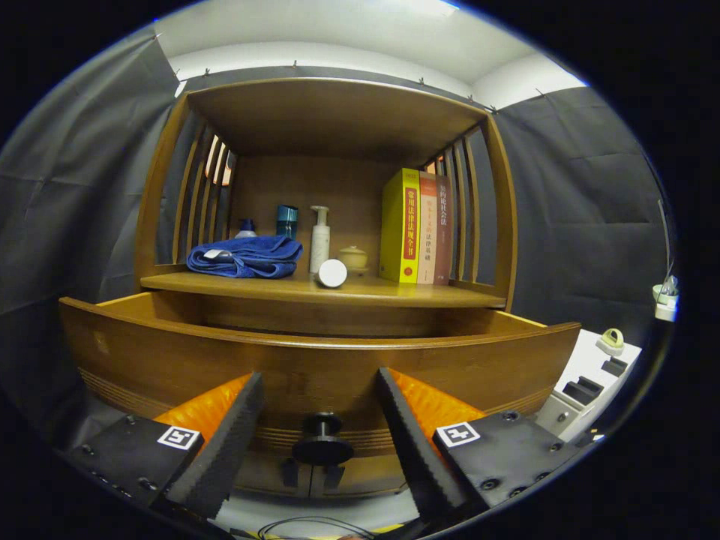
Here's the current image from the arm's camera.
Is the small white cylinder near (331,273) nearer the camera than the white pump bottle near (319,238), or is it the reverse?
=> the small white cylinder
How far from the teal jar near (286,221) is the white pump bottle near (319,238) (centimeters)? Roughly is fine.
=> 11 centimeters
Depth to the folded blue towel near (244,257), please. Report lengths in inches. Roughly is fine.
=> 16 inches
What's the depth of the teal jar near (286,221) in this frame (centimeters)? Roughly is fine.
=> 65 centimeters
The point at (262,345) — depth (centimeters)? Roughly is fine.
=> 14 centimeters
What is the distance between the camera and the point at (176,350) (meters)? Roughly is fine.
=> 0.13 meters
